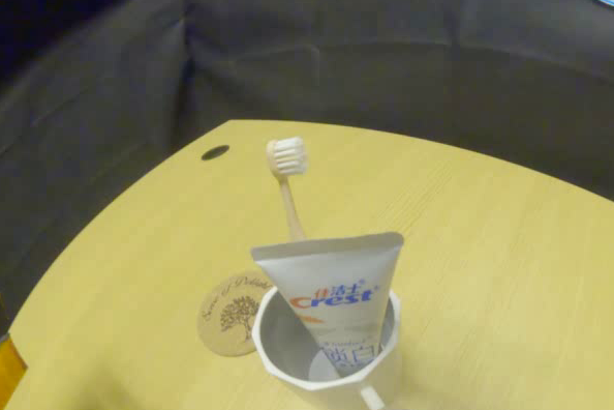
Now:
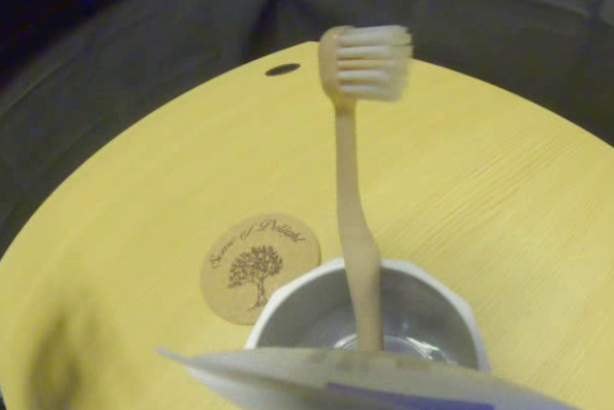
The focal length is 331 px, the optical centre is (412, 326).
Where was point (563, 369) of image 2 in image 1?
[493, 329]
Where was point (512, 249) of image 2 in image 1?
[427, 256]
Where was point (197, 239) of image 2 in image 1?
[188, 302]
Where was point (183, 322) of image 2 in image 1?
[192, 365]
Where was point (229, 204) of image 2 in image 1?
[206, 272]
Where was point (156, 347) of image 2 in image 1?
[173, 389]
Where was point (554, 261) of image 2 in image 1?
[462, 257]
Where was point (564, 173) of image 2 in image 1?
[457, 190]
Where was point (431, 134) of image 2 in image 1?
[346, 188]
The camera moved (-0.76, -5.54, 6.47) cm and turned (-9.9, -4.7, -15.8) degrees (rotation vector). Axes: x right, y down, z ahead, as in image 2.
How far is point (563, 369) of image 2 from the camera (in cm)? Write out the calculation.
Match in image 1: (493, 329)
Lens distortion: too large to triangulate
Estimated depth: about 20.9 cm
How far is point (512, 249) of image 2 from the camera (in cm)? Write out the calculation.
Match in image 1: (427, 256)
Lens distortion: too large to triangulate
Estimated depth: about 23.8 cm
